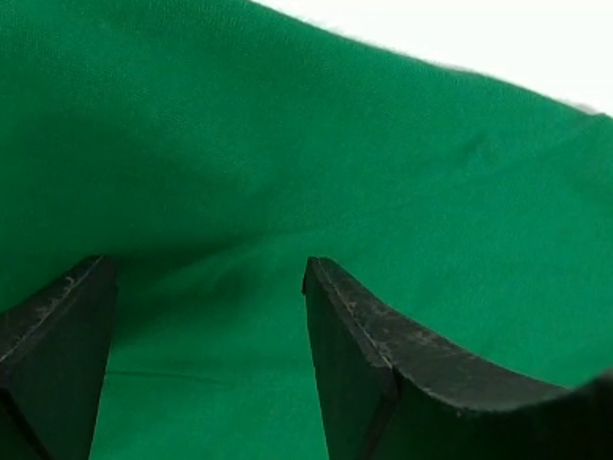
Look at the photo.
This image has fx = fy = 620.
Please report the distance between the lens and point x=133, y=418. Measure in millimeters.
Roughly 175 mm.
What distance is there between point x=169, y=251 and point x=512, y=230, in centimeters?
Just about 12.1 cm.
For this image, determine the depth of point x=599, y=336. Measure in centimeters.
That's 26.2 cm.
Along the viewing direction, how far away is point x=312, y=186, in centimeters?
About 16.8 cm from the camera.
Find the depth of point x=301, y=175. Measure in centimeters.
Point x=301, y=175 sits about 16.5 cm away.
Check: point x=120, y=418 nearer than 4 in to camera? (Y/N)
N
